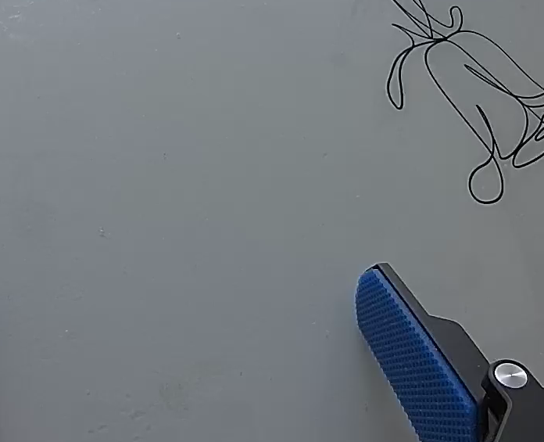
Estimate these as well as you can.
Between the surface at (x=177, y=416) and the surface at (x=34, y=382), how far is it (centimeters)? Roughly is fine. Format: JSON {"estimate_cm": 3}
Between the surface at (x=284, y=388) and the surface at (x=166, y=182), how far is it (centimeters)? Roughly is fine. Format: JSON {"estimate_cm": 6}
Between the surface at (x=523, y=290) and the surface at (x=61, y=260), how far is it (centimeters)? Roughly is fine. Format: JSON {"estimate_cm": 13}
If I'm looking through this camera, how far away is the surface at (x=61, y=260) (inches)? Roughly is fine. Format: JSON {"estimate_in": 4}
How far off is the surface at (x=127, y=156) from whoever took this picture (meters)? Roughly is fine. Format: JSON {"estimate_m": 0.13}
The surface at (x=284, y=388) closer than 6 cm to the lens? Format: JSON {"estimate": false}
